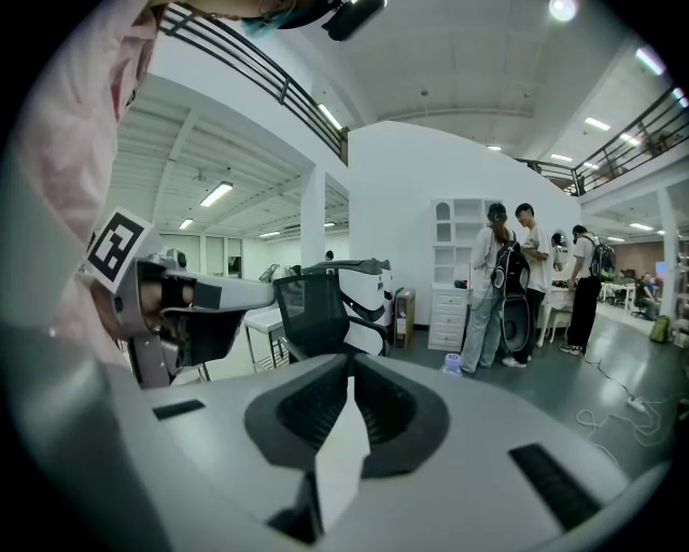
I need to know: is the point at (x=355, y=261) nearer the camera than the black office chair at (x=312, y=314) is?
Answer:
No
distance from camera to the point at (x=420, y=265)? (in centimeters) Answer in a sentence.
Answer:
In camera coordinates, the point at (x=420, y=265) has a depth of 220.7 centimeters.
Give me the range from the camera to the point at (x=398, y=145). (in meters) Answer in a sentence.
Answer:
Measured from the camera, the point at (x=398, y=145) is 2.167 meters away.
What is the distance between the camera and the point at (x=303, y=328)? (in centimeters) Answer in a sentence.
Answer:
The range from the camera to the point at (x=303, y=328) is 94.0 centimeters.
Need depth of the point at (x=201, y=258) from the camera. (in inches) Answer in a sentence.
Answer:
In this image, the depth of the point at (x=201, y=258) is roughly 169.5 inches.
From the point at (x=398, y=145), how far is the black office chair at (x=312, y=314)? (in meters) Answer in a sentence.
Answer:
In the real scene, the point at (x=398, y=145) and the black office chair at (x=312, y=314) are separated by 2.810 meters, point to point.
